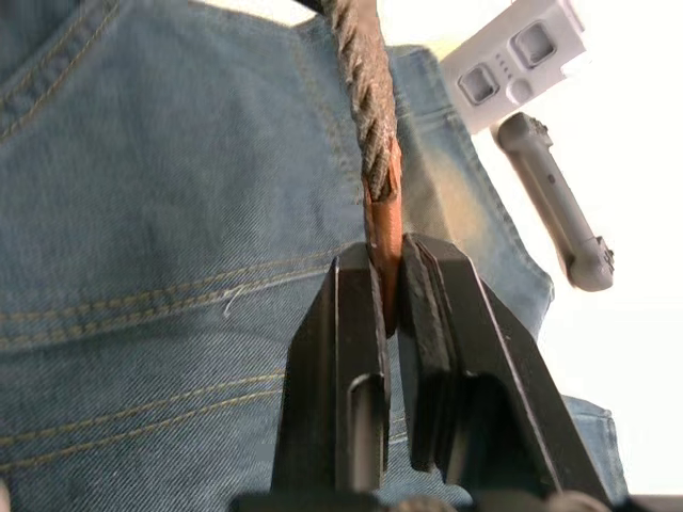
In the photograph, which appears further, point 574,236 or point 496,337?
point 574,236

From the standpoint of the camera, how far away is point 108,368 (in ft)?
0.411

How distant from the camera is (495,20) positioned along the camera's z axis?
38.8 centimetres

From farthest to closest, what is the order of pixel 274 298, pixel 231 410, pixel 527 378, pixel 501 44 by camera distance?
pixel 501 44
pixel 274 298
pixel 231 410
pixel 527 378

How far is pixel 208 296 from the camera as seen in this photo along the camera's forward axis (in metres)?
0.153

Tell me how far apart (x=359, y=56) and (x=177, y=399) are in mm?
112

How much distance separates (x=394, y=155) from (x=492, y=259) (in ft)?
1.006

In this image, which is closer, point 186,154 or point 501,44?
point 186,154

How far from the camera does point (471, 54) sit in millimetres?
412

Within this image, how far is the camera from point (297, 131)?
0.774 feet

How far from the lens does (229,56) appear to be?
0.226m

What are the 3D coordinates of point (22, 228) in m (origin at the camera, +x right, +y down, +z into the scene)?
(-0.096, -0.007, 0.126)

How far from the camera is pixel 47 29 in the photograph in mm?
155

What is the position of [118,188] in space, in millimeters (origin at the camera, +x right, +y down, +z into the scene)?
(-79, -23, 151)

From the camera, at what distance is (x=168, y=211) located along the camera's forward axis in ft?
0.519

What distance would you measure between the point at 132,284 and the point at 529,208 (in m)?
0.441

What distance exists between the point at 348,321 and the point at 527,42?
1.357 feet

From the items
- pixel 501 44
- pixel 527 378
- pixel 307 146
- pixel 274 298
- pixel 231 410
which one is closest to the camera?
pixel 527 378

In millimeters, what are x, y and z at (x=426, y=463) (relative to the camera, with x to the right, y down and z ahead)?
(14, 35, 69)

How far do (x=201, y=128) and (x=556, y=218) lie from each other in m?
0.419

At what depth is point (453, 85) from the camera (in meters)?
0.427

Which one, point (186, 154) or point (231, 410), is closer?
point (231, 410)

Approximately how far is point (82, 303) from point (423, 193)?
0.745 ft
